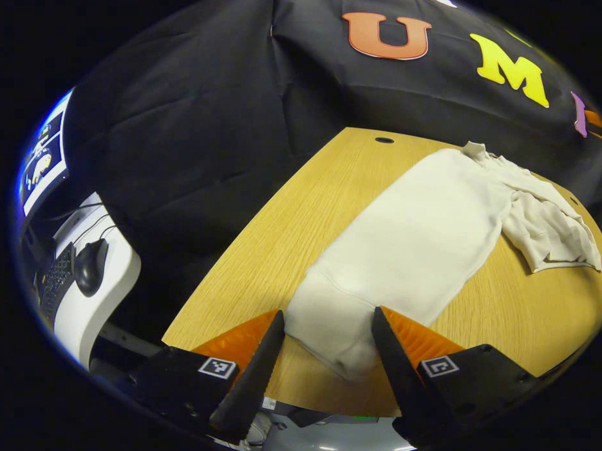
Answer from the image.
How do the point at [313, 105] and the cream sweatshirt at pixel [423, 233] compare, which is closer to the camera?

I'd say the cream sweatshirt at pixel [423, 233].

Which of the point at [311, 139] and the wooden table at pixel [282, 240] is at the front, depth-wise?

The nearer one is the wooden table at pixel [282, 240].

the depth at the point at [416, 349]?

I'd estimate 72 mm.

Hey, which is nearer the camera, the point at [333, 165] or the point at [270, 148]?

The point at [333, 165].

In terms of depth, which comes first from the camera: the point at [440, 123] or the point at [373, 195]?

The closer one is the point at [373, 195].

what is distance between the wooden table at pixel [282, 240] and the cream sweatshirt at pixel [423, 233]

That's roughly 146 mm.

